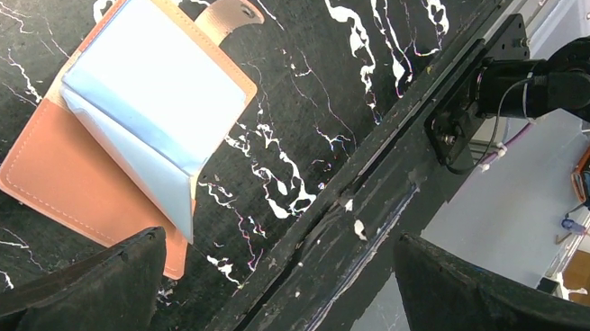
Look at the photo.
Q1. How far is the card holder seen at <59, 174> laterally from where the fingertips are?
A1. Left by 0.103 metres.

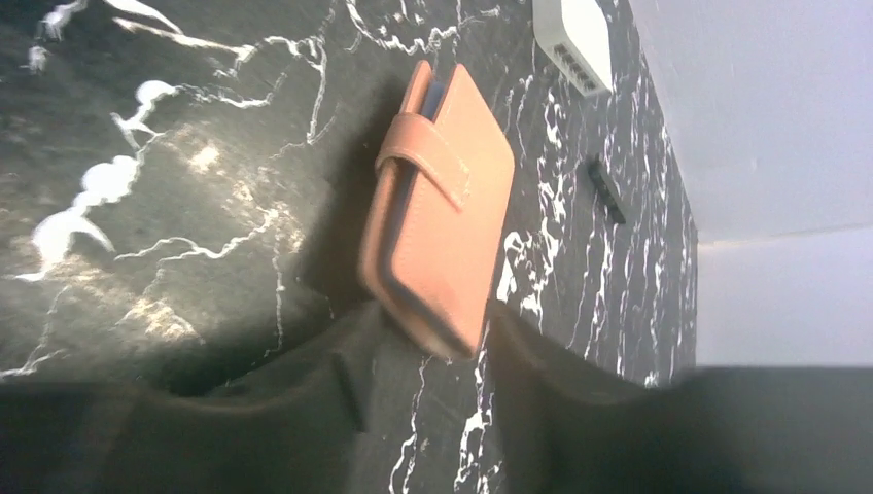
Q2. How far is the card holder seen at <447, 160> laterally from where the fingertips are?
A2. Right by 0.006 metres.

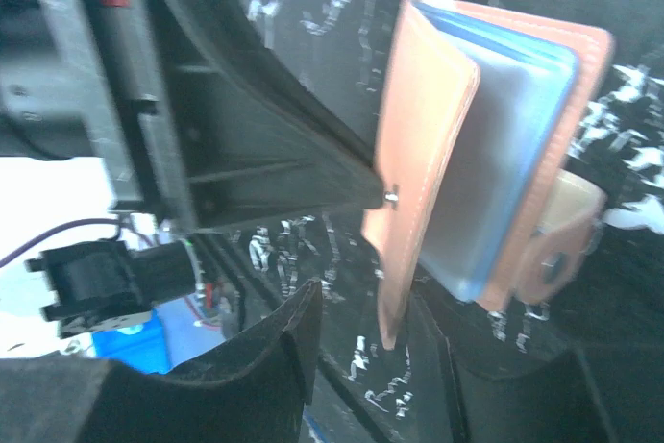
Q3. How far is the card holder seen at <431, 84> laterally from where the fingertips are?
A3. Right by 0.021 metres.

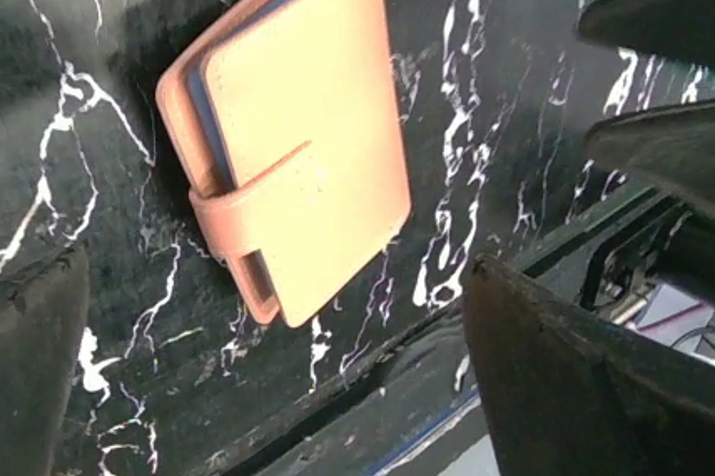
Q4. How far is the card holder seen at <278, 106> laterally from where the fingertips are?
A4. Right by 0.001 metres.

